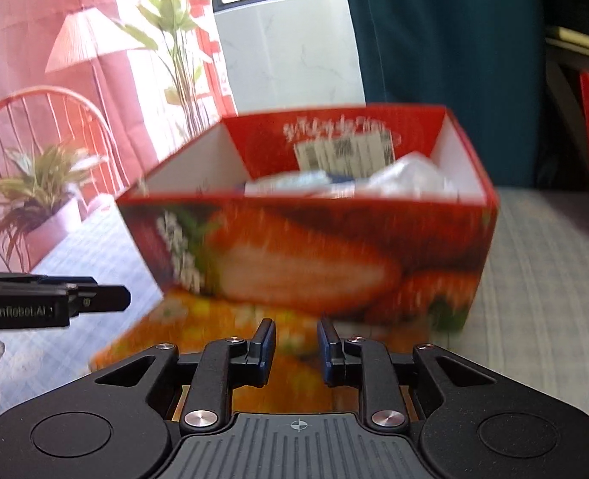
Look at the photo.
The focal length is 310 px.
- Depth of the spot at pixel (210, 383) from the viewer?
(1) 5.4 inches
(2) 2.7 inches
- 2
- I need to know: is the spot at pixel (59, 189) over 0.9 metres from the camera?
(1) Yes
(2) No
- 2
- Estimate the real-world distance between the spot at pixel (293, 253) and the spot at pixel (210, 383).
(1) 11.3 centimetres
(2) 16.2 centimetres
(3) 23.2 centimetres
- 2
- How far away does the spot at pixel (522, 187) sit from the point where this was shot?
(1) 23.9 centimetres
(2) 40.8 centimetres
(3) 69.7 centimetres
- 2
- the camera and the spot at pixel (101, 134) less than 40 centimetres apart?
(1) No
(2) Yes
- 1
